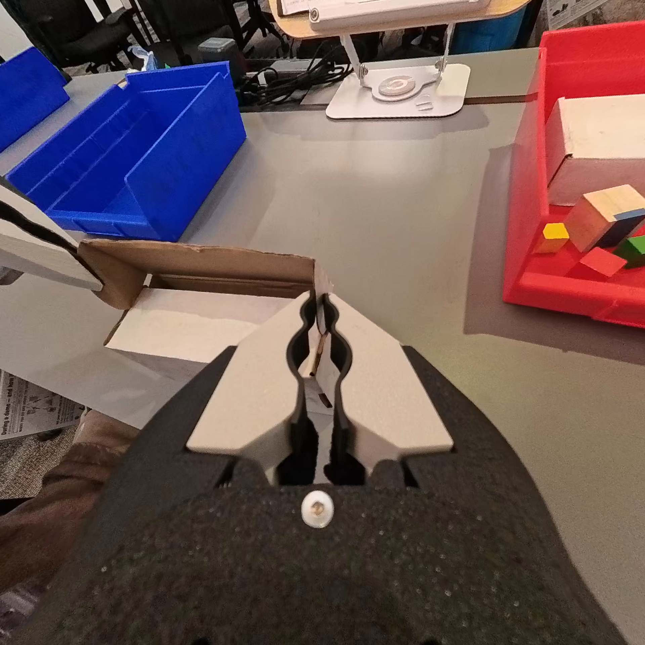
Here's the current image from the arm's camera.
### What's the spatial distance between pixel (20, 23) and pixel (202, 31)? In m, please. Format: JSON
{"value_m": 1.63}

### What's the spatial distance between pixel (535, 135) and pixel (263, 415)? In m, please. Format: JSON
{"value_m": 0.30}

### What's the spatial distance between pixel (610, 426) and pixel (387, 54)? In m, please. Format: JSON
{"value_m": 2.50}

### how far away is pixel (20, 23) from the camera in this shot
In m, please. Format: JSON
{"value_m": 1.95}

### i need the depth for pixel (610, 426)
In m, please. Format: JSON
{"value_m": 0.20}

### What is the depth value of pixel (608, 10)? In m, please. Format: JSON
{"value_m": 1.72}

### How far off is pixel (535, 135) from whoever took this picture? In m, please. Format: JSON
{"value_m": 0.22}

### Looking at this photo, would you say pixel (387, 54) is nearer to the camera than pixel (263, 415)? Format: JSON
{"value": false}

